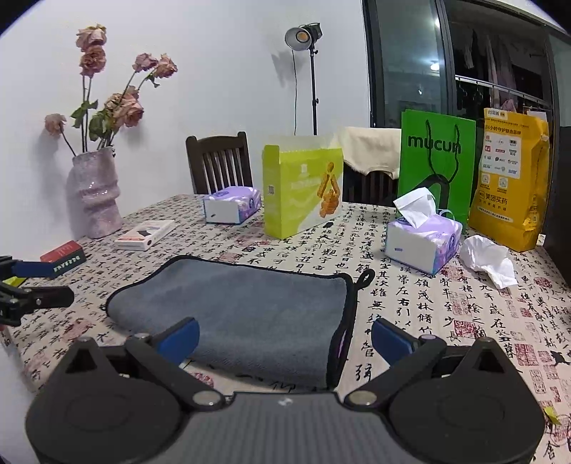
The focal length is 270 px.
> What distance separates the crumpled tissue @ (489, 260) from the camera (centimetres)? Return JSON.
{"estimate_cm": 34.4}
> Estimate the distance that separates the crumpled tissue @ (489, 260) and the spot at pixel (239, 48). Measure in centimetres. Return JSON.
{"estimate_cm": 152.7}
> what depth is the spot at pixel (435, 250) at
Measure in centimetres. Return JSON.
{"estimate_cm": 35.6}
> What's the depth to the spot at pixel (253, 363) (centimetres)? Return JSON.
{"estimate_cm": 22.0}
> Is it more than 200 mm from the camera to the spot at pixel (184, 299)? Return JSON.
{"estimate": true}
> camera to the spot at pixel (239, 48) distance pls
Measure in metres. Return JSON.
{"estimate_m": 1.121}
